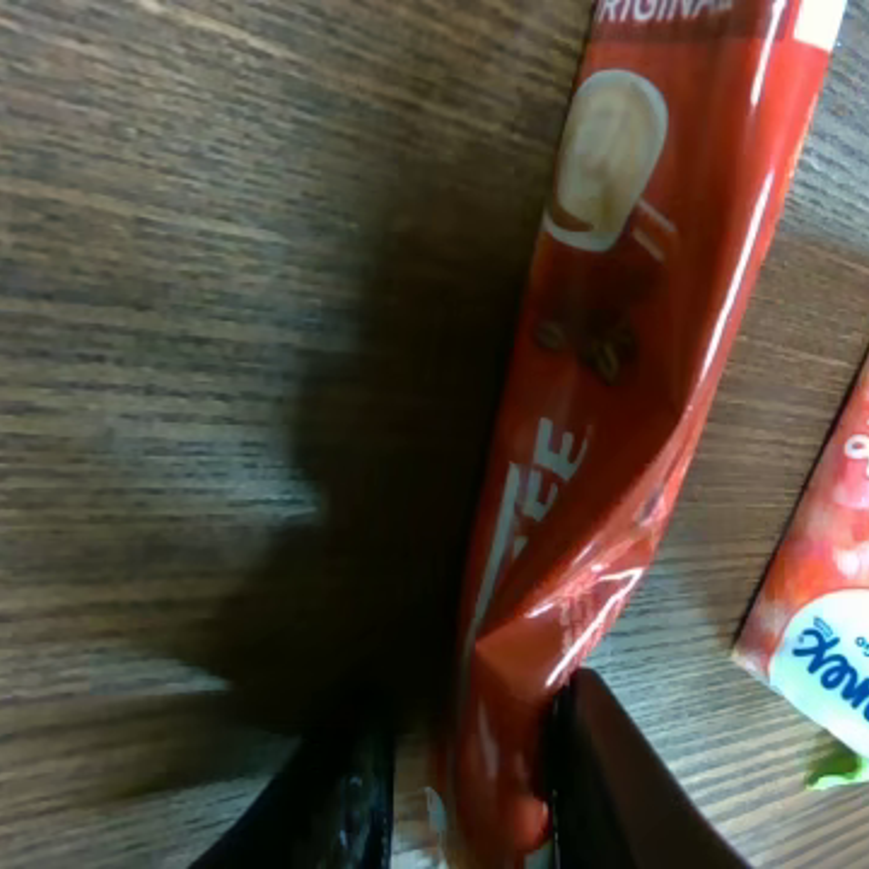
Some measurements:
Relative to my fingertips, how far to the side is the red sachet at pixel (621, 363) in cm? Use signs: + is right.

1.4

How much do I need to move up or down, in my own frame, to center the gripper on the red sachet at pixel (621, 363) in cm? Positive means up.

4.6

